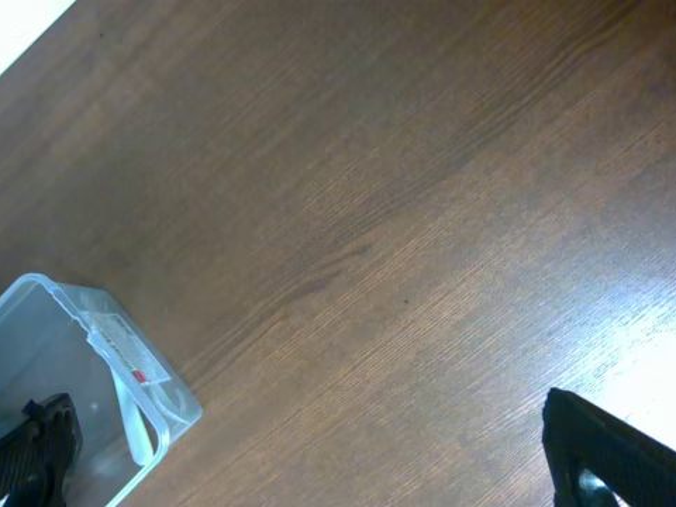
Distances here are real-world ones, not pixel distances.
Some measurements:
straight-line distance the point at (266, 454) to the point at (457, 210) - 0.277 m
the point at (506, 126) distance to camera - 0.417 m
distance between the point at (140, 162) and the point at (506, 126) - 0.353 m
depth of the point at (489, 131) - 0.417 m
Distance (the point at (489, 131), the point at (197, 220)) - 0.282 m
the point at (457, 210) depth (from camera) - 0.414 m
